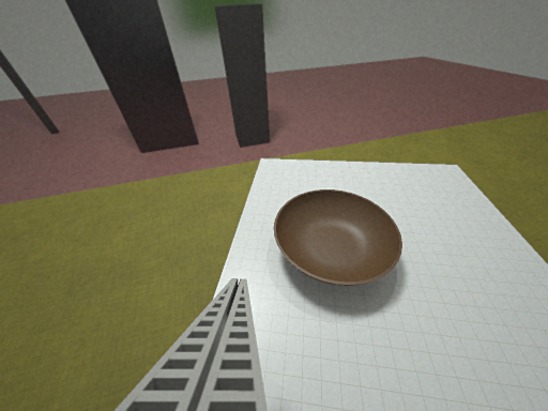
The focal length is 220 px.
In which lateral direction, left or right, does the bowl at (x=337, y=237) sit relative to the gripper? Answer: Right
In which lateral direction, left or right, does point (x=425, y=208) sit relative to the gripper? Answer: Right
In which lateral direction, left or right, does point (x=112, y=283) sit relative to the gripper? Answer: Left
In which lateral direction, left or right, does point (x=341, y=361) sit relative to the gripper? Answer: Right
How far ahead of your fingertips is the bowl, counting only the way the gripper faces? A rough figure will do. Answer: 16 cm
